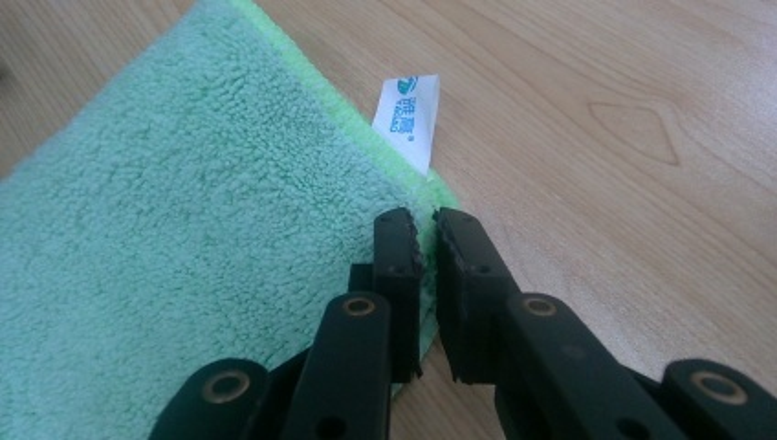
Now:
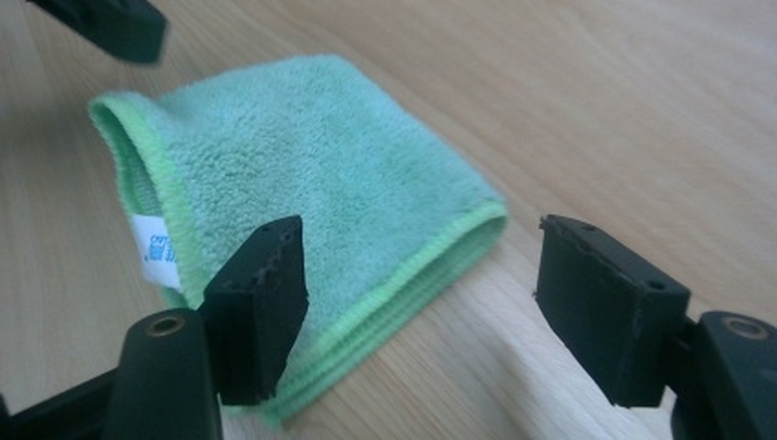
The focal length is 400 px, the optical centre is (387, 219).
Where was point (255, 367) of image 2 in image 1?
on the gripper
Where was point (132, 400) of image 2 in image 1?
on the gripper
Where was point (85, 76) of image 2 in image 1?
out of view
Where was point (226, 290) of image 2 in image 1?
on the gripper
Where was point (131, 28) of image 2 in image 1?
moved
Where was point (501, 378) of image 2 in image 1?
out of view
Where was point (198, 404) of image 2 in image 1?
on the gripper
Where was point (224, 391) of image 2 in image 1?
on the gripper
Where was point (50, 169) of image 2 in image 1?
out of view
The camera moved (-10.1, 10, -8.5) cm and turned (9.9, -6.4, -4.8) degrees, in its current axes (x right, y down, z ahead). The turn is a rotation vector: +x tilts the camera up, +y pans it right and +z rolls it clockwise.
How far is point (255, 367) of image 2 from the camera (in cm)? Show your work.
In image 1: it moves with the camera, so can't triangulate
Depth by eye ≈ 7.0 cm
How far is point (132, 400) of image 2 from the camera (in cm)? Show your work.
In image 1: it moves with the camera, so can't triangulate
Depth by eye ≈ 5.2 cm
